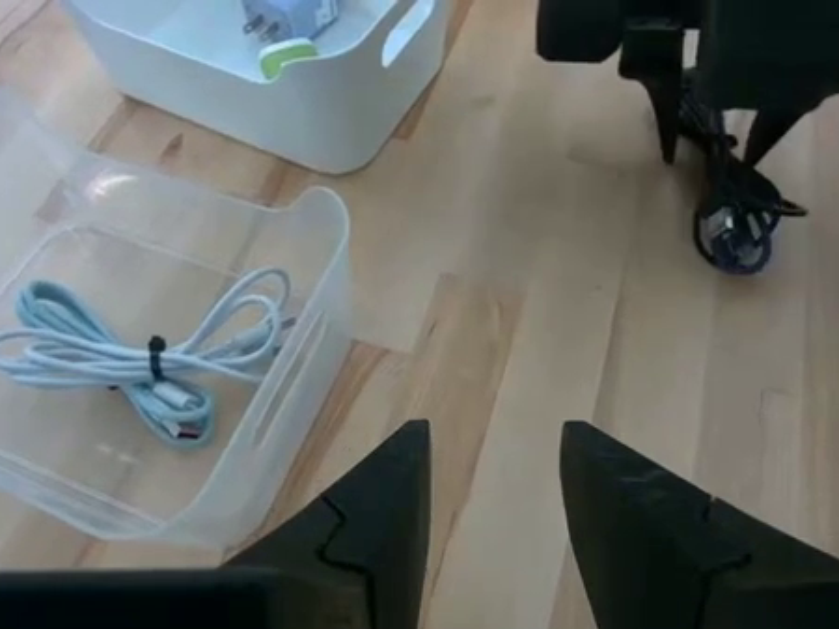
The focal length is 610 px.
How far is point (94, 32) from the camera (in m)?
0.318
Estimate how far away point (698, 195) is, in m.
0.335
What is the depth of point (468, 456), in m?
0.266
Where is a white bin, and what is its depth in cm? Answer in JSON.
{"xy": [319, 114], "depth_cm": 29.5}
